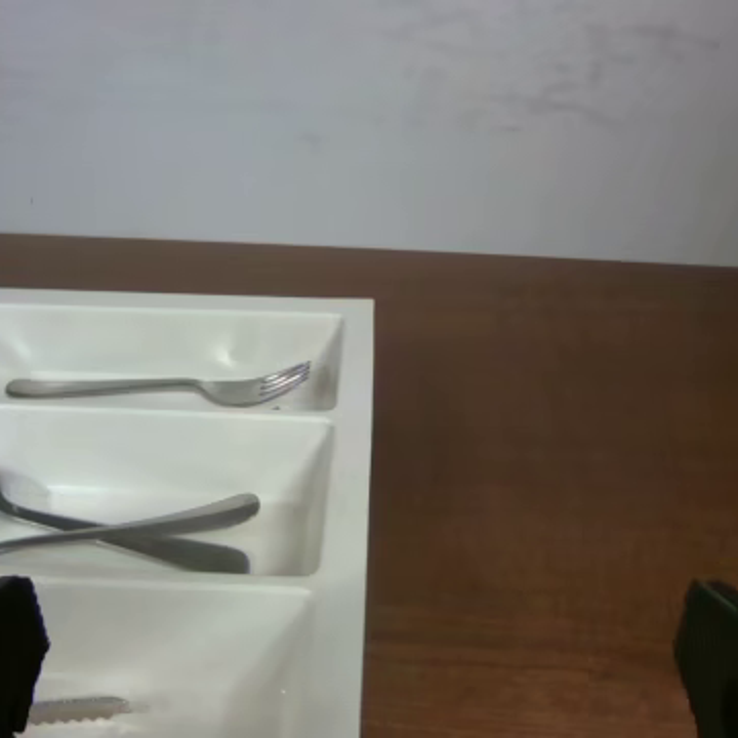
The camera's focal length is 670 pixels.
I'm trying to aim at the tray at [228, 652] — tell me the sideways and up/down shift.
48 mm left / 132 mm down.

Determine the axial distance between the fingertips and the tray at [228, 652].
Approx. 111 mm.

